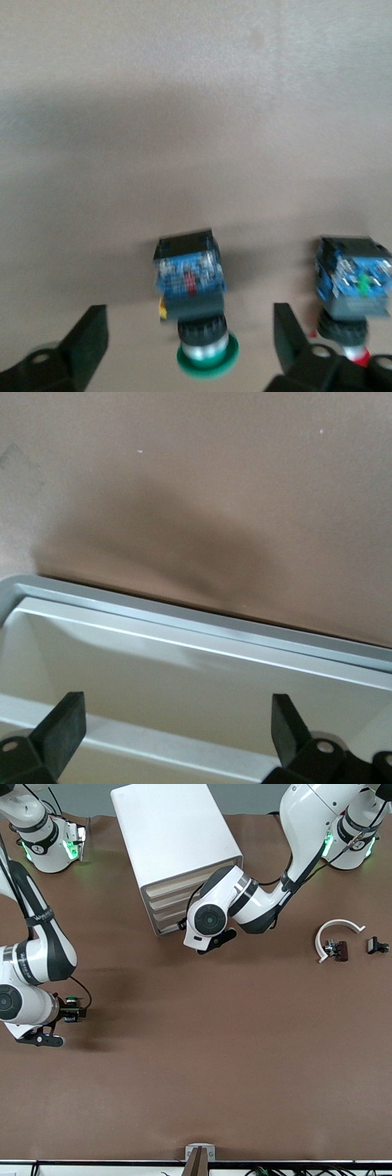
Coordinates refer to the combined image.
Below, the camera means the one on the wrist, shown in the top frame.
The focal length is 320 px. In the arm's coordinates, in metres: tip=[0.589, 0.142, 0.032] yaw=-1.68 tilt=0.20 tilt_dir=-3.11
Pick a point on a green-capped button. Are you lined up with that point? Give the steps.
Green-capped button: pixel (197, 315)
Spot straight below the gripper: (190, 308)
Offset right in the picture ≈ 0.003 m
Offset up in the picture ≈ -0.004 m
Picture right, in the arm's axes = (cos(yaw), sin(yaw)) = (cos(-1.68), sin(-1.68)) = (-0.109, -0.994)
Picture up, in the arm's axes = (-sin(yaw), cos(yaw)) = (0.994, -0.109)
Move = offset right × picture right + offset up × picture up = 0.003 × (-0.109, -0.994) + (-0.004) × (0.994, -0.109) = (-0.004, -0.003) m
Goal = tip + move = (0.589, 0.142) + (-0.004, -0.003) = (0.585, 0.139) m
Length of the move = √((-0.004)² + (-0.003)²) = 0.005 m
Lined up (within 0.02 m)? 0.005 < 0.02, so yes
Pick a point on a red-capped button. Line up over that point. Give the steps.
Red-capped button: pixel (354, 286)
Spot straight below the gripper: (190, 308)
Offset right in the picture ≈ 0.091 m
Offset up in the picture ≈ 0.006 m
Picture right, in the arm's axes = (cos(yaw), sin(yaw)) = (cos(-1.68), sin(-1.68)) = (-0.109, -0.994)
Picture up, in the arm's axes = (-sin(yaw), cos(yaw)) = (0.994, -0.109)
Move = offset right × picture right + offset up × picture up = 0.091 × (-0.109, -0.994) + 0.006 × (0.994, -0.109) = (-0.004, -0.091) m
Goal = tip + move = (0.589, 0.142) + (-0.004, -0.091) = (0.585, 0.051) m
Length of the move = √((-0.004)² + (-0.091)²) = 0.091 m
Lined up before moving (within 0.02 m)? 0.091 ≥ 0.02, so no
